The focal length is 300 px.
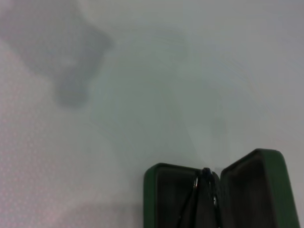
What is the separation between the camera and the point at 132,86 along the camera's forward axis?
0.772ft

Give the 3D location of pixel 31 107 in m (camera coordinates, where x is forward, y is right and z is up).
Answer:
(0.186, -0.074, 0.004)

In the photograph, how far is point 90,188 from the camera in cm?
18.6

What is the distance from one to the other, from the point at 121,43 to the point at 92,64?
0.121 feet

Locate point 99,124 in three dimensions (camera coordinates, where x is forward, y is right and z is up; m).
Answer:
(0.207, -0.036, -0.007)

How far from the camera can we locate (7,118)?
0.18 meters

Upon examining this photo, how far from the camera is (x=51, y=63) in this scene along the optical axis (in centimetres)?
20.6

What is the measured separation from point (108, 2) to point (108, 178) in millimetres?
151

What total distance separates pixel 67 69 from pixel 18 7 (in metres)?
0.05

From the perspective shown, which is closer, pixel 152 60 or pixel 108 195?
pixel 108 195

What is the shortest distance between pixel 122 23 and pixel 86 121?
99 mm

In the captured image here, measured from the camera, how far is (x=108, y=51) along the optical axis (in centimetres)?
23.6

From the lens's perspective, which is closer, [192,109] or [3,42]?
[3,42]

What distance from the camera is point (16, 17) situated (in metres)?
0.20

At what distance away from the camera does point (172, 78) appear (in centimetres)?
26.4

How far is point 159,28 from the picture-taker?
0.28 metres

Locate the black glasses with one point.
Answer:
[205,196]

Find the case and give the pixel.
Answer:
[260, 187]
